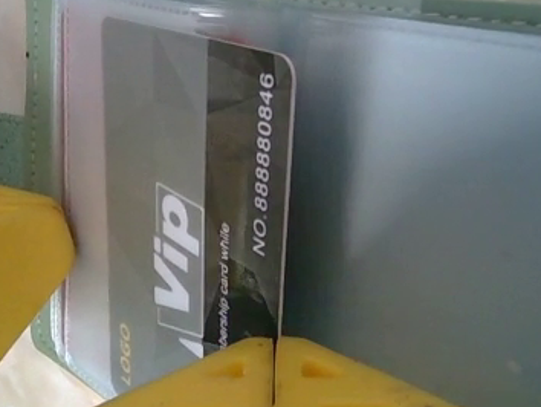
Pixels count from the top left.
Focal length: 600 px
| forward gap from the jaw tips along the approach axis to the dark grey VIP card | 3 cm. |
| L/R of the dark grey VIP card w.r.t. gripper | Left. |
